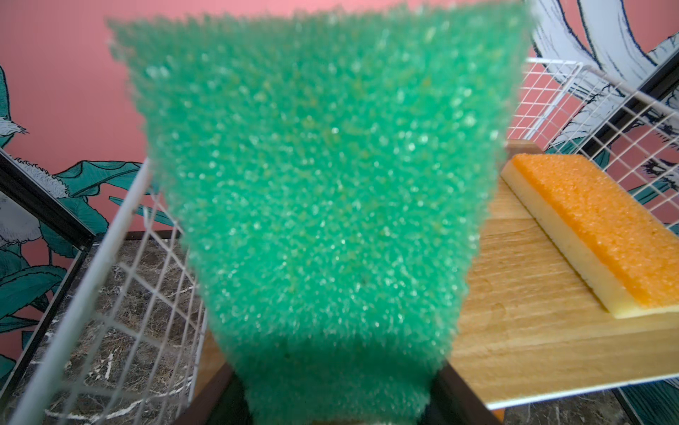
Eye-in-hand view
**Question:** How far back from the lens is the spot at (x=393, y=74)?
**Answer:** 0.042 metres

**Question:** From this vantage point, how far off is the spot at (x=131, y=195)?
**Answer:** 0.069 metres

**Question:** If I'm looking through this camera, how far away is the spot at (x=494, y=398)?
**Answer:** 0.112 metres

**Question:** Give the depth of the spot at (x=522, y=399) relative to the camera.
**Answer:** 0.115 metres

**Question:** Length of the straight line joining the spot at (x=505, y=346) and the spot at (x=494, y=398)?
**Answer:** 0.025 metres

